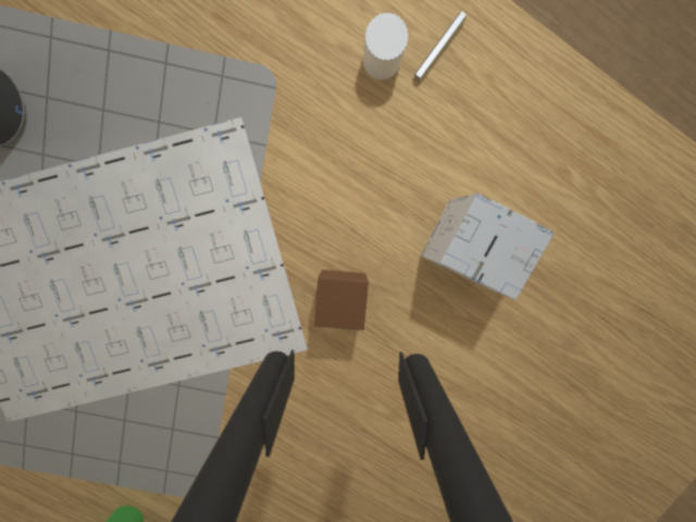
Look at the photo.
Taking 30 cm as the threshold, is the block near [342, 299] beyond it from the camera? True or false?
false

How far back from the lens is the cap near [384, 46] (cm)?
19.6 cm

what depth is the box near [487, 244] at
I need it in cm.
18.9 cm

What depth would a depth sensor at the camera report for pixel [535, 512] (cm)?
27.8 cm

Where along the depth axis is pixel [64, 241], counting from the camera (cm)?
24.0 cm

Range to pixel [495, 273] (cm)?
19.1 cm

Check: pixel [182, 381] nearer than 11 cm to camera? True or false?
false

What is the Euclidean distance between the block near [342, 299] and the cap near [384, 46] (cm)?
18.6 cm

